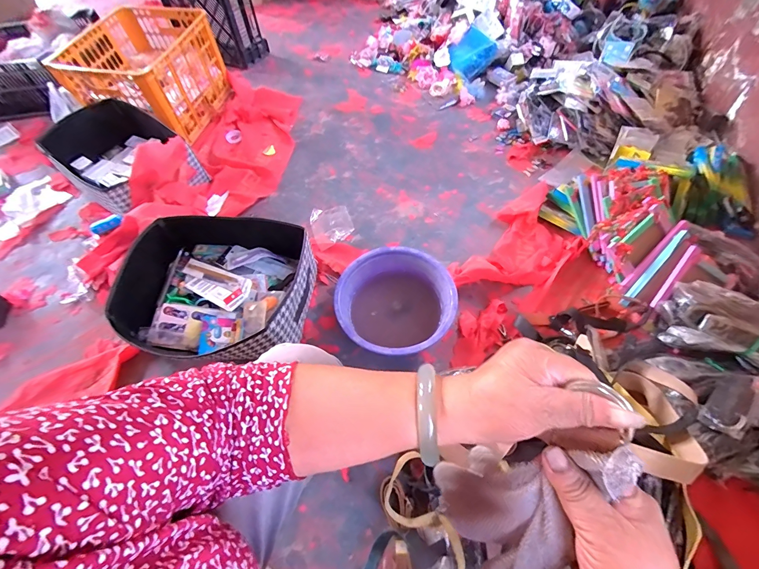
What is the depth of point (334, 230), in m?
1.09
